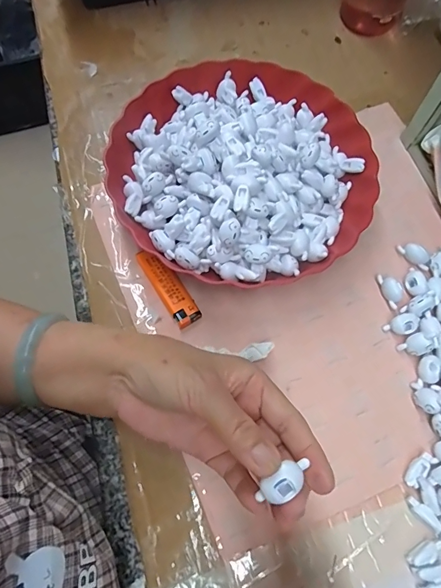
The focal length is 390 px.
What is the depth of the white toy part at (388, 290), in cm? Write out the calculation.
Endpoints: (376, 276), (397, 309)
Physical span ≈ 3.6 cm
Span in the image = √((397 − 376)² + (309 − 276)²) = 39 px
Distance = focal length × physical span / span in the image = 390 × 3.6 / 39 = 36.0 cm
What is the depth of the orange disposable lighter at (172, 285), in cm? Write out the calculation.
Endpoints: (144, 251), (192, 323)
Physical span ≈ 7.9 cm
Span in the image = √((192 − 144)² + (323 − 251)²) = 87 px
Distance = focal length × physical span / span in the image = 390 × 7.9 / 87 = 35.4 cm
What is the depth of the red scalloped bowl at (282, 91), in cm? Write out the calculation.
Endpoints: (104, 163), (379, 165)
Physical span ≈ 26.4 cm
Span in the image = √((379 − 104)² + (165 − 163)²) = 275 px
Distance = focal length × physical span / span in the image = 390 × 26.4 / 275 = 37.4 cm
